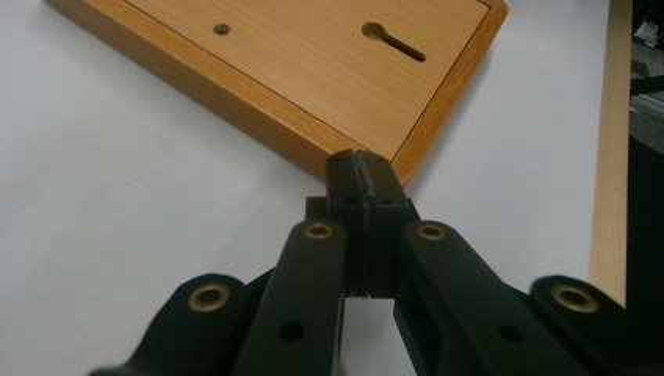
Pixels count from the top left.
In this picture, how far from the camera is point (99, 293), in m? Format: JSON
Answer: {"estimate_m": 0.099}
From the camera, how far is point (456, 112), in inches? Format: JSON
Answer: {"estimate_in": 6.1}
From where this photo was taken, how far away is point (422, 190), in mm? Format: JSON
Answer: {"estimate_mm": 133}
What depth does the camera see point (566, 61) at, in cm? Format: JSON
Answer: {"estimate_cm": 18.5}
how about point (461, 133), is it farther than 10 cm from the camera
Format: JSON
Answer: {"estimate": true}
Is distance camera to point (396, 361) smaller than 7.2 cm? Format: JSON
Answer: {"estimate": false}
